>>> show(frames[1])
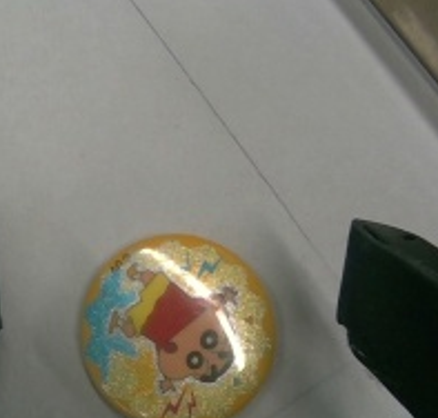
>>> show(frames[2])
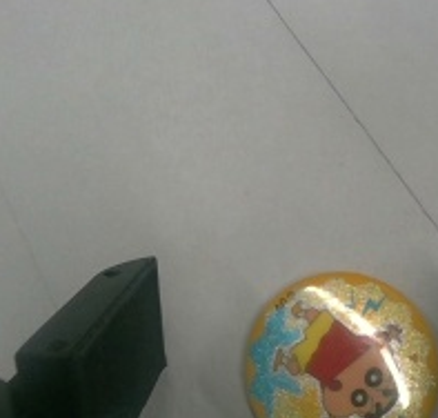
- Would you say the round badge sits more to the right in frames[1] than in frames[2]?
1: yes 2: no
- 2
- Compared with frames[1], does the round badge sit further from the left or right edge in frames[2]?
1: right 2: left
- 2
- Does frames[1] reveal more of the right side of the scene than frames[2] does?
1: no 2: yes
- 2
